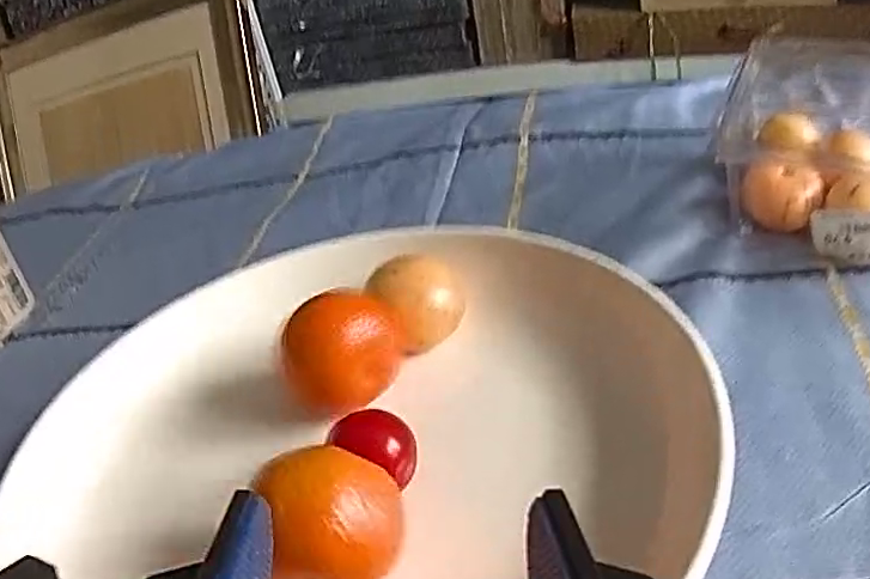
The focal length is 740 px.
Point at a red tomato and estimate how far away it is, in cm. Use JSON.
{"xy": [377, 436], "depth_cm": 23.5}
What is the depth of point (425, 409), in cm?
28.0
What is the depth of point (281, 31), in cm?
127.9
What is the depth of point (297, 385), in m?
0.264
